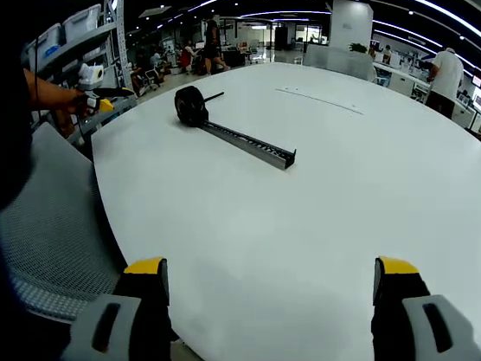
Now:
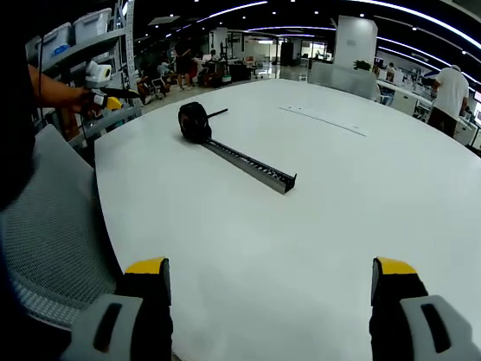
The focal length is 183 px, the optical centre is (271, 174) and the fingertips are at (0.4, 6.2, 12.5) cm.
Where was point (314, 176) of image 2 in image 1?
[313, 153]
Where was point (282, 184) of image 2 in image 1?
[282, 160]
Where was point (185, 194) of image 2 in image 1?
[184, 175]
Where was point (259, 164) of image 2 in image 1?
[257, 142]
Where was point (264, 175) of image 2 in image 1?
[263, 152]
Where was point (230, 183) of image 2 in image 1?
[229, 162]
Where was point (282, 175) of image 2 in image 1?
[281, 151]
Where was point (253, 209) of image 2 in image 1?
[254, 186]
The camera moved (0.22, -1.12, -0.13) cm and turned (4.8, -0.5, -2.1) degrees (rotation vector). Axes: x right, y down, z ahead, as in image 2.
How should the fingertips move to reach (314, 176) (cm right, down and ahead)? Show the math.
Match in image 1: (313, 153)
Lens distortion: small
With the camera's turn undone = (313, 153) rotated by (-4.8, 0.5, 2.1) degrees = (315, 170)
Disparity in y = 170 - 176 = -6 px, too small to triangulate
Estimated depth ~ 30.5 cm
Right of the camera = (x - centre x) * depth / focal length = (314 - 271) * 30.5 / 183 = 7.2 cm
Down from the camera = (y - centre y) * depth / focal length = (176 - 174) * 30.5 / 183 = 0.3 cm
From the fingertips = (right, down, depth) - fingertips = (7.2, 0.3, 30.5) - (0.4, 6.2, 12.5) = (6.8, -5.9, 18.0) cm
If I closed now, would that point be between the fingertips? no
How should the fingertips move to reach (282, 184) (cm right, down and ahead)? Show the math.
Match in image 1: (282, 160)
Lens distortion: small
With the camera's turn undone = (282, 160) rotated by (-4.8, 0.5, 2.1) degrees = (284, 176)
Disparity in y = 176 - 184 = -8 px, too small to triangulate
Estimated depth ~ 26.5 cm
Right of the camera = (x - centre x) * depth / focal length = (282 - 271) * 26.5 / 183 = 1.6 cm
Down from the camera = (y - centre y) * depth / focal length = (184 - 174) * 26.5 / 183 = 1.4 cm
From the fingertips = (right, down, depth) - fingertips = (1.6, 1.4, 26.5) - (0.4, 6.2, 12.5) = (1.2, -4.8, 14.0) cm
If I closed now, would that point be between the fingertips? no
